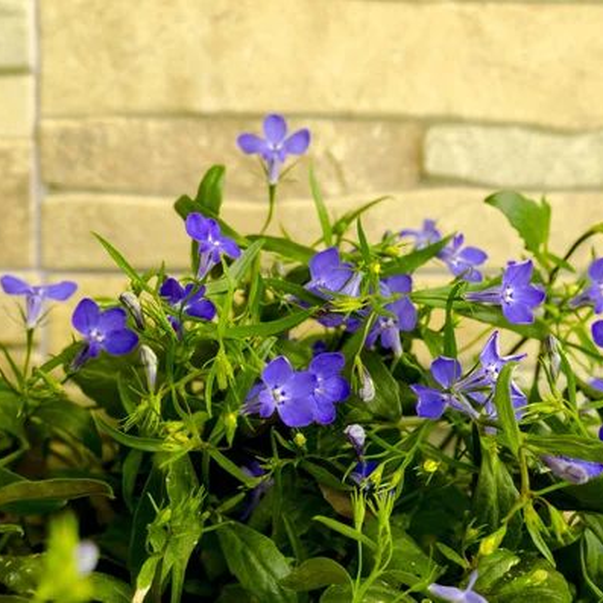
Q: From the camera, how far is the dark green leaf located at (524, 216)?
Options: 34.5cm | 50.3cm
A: 34.5cm
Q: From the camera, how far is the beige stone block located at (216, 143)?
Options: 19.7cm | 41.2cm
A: 41.2cm
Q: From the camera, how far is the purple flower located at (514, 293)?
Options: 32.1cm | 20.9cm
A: 32.1cm
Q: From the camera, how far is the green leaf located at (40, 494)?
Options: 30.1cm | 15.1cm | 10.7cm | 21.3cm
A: 30.1cm
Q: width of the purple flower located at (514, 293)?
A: 1.4cm
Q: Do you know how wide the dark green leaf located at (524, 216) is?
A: 1.0cm
